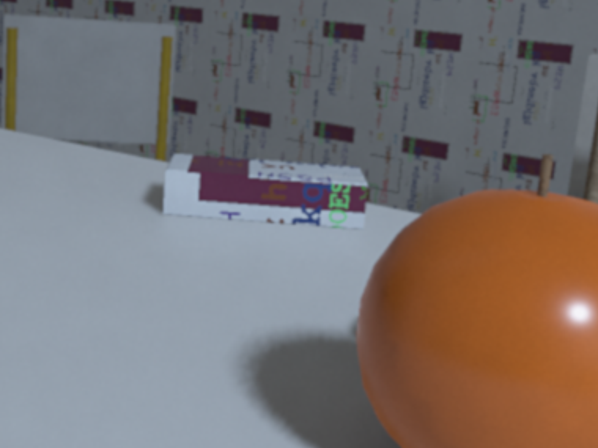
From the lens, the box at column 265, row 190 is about 20.0 inches away.
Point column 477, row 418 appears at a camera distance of 8.9 inches.
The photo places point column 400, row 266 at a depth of 9.6 inches.
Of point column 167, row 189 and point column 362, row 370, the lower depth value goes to point column 362, row 370.
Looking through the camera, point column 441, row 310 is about 9.0 inches away.
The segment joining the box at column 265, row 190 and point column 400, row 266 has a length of 10.6 inches.
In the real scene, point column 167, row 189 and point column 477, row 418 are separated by 12.0 inches, point to point.
